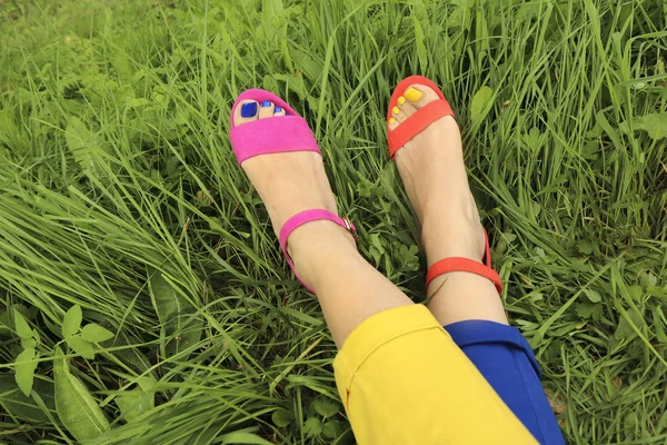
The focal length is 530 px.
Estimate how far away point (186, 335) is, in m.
0.483
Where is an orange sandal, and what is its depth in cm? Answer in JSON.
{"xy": [409, 134], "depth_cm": 58.7}
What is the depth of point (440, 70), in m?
0.574
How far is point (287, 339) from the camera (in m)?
0.490
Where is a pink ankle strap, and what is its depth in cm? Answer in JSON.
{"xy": [307, 219], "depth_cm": 52.2}
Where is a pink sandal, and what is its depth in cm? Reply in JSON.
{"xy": [280, 142], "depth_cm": 59.0}
